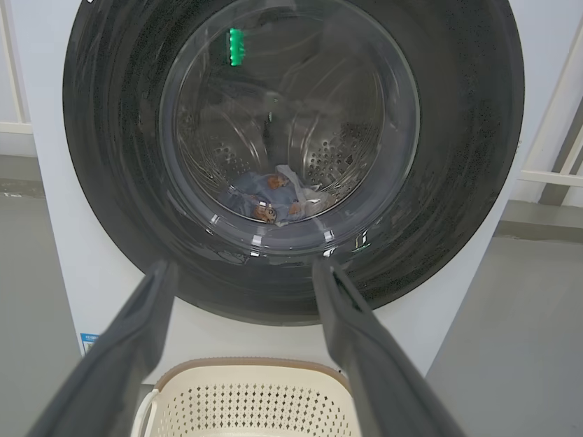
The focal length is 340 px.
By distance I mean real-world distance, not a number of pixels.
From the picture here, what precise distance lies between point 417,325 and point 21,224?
3.504 ft

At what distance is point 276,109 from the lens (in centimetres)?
43.2

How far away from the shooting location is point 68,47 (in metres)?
0.299

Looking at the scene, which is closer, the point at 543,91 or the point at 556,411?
the point at 543,91

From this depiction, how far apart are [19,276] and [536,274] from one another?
1.461 metres

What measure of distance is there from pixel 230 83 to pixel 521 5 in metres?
0.311

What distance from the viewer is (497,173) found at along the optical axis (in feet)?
1.252

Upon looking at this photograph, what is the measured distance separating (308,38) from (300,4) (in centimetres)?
3.7

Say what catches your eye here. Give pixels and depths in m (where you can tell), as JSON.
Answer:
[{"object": "washing machine door", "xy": [115, 139], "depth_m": 0.352}, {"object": "clothes", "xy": [273, 201]}]

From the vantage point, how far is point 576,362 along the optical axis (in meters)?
0.803

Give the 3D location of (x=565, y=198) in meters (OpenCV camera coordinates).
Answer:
(1.123, -0.084, 1.496)

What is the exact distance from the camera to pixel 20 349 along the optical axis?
593mm

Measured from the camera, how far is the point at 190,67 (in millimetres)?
363

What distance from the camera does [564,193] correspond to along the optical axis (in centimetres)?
148.7

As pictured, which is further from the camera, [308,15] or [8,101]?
[8,101]

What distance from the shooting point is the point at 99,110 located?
32.9 centimetres

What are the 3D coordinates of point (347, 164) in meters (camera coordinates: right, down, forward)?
(0.073, -0.071, 0.465)

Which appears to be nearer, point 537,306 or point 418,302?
point 418,302
